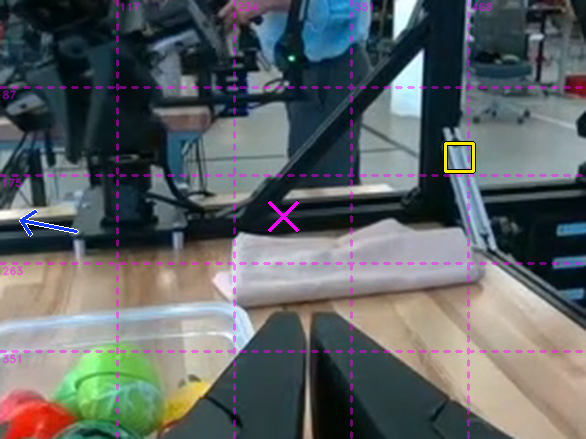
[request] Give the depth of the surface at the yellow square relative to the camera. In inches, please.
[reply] 29.7 inches
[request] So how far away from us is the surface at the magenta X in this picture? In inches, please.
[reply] 31.2 inches
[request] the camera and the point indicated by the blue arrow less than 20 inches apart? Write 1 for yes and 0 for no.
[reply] 0
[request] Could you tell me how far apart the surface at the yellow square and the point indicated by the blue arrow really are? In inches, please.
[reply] 19.9 inches
